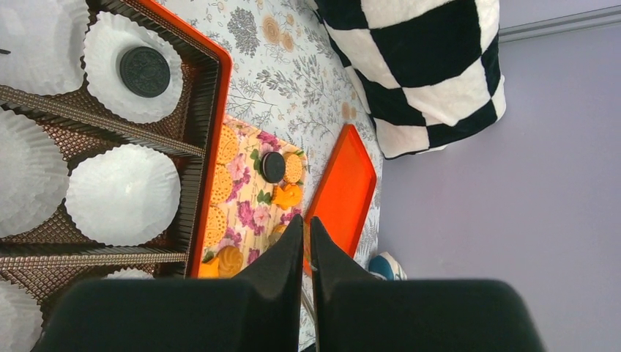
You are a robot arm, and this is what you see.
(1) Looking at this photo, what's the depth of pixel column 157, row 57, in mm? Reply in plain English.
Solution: It's about 302 mm away.
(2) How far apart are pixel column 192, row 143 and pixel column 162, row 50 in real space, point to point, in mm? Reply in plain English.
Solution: About 95 mm, straight-line.
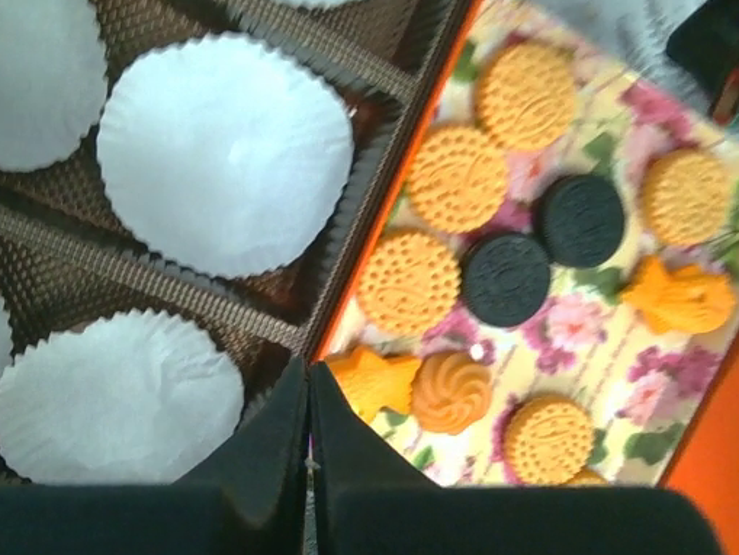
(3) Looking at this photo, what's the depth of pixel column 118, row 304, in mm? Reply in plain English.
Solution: It's about 248 mm away.
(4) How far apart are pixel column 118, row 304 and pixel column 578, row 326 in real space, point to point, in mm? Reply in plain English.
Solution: About 225 mm, straight-line.
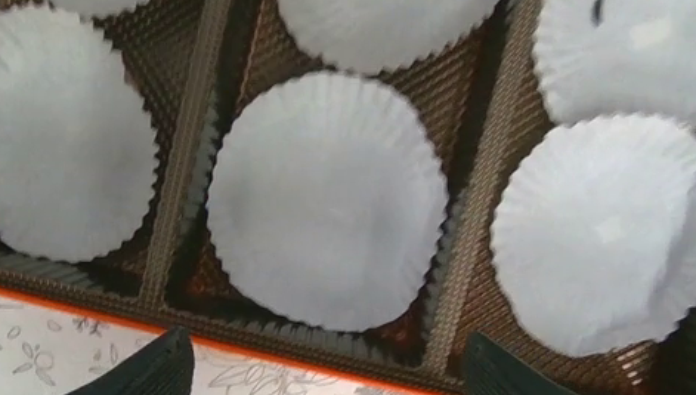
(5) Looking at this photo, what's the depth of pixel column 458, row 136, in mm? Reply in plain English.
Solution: It's about 268 mm away.
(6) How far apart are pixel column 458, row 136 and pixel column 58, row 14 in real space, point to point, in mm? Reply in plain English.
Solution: About 170 mm, straight-line.
